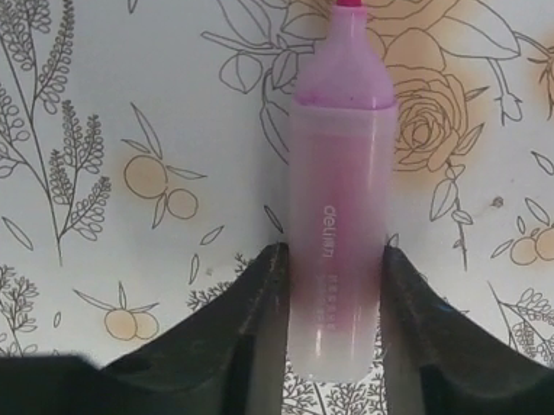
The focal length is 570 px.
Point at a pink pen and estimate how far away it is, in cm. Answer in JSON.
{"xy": [338, 203], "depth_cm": 12.7}
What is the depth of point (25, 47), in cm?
12.5
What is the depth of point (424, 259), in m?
0.153
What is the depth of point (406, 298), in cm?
10.5
